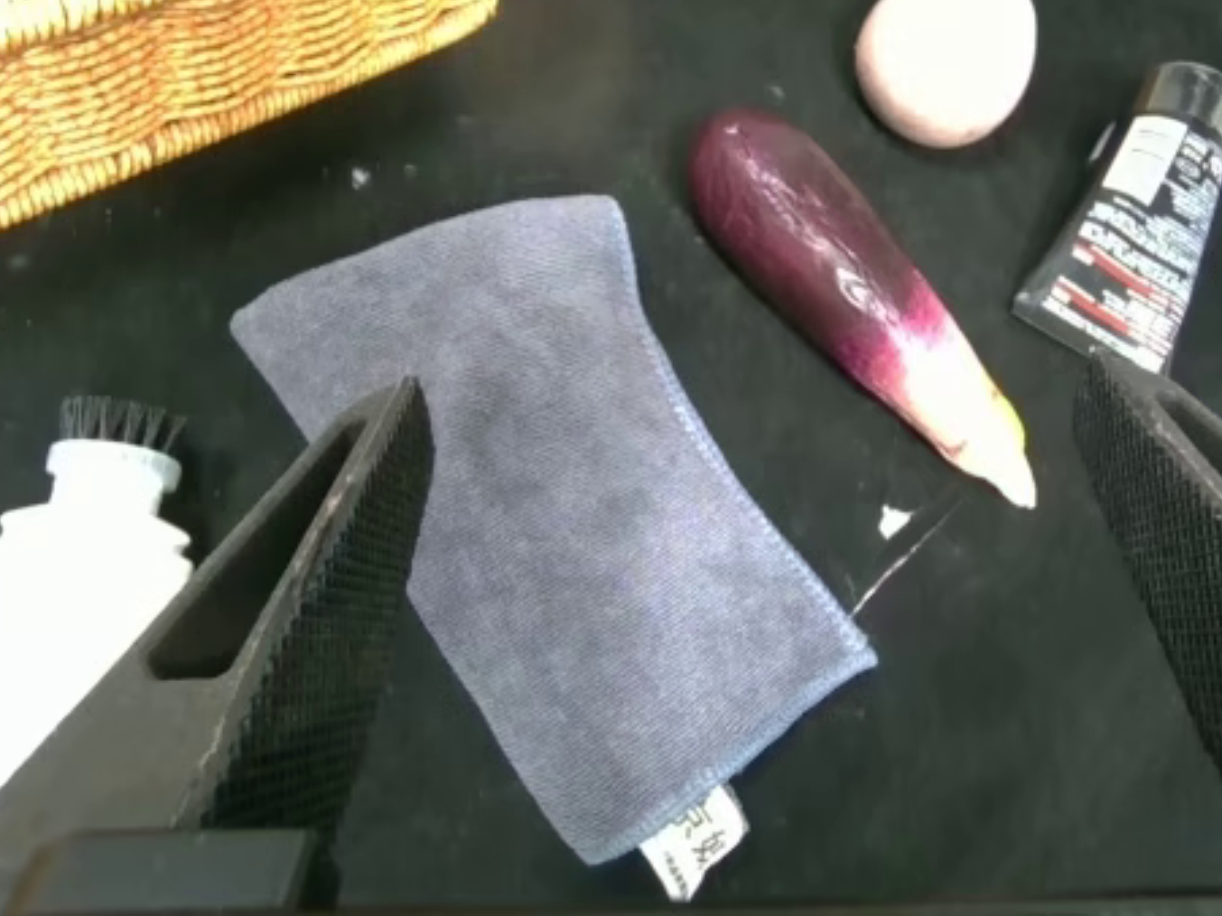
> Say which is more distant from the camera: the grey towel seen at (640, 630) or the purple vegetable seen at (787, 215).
the purple vegetable
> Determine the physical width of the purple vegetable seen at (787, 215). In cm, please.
around 3.8 cm
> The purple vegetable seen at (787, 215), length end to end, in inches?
around 6.7 in
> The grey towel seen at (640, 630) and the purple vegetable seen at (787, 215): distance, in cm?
around 13.8 cm
